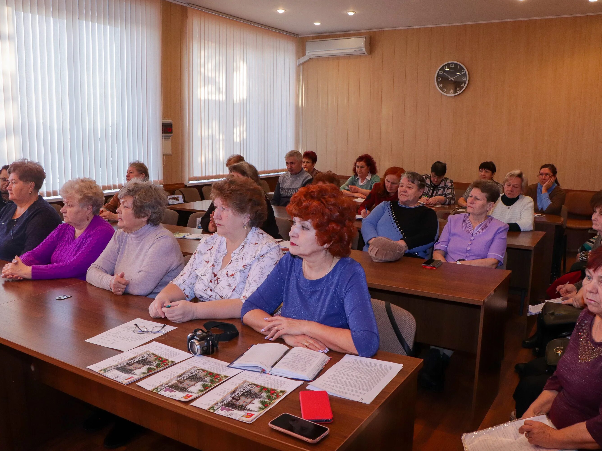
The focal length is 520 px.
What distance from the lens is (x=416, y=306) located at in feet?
10.2

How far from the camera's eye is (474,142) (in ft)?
26.1

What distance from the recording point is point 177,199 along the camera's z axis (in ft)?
20.7

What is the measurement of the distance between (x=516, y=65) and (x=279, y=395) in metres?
7.31

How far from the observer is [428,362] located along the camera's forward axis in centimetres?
327

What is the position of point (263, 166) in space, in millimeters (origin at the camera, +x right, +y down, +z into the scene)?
(-650, -1015, 8833)

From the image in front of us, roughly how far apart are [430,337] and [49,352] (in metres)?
2.11

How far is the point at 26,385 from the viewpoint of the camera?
2519 mm

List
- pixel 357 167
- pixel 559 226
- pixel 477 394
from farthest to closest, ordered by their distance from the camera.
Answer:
pixel 357 167 > pixel 559 226 > pixel 477 394

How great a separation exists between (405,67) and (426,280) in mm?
6157

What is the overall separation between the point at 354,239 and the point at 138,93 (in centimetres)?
349

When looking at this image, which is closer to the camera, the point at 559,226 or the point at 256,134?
the point at 559,226

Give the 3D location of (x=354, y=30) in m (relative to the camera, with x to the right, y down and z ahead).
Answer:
(0.88, -3.23, 8.54)

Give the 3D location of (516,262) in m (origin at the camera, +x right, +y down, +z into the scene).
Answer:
(1.89, 0.33, 4.51)

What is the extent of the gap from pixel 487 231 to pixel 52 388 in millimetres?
2915

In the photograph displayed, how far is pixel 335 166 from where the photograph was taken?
9.25 meters

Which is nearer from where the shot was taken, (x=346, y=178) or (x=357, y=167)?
(x=357, y=167)

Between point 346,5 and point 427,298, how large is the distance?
5080 millimetres

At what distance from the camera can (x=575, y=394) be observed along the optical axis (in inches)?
70.4

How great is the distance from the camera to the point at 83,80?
19.0 feet

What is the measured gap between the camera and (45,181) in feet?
18.1

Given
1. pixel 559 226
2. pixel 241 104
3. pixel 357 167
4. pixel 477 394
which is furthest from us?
pixel 241 104

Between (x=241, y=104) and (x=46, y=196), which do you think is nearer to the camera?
(x=46, y=196)
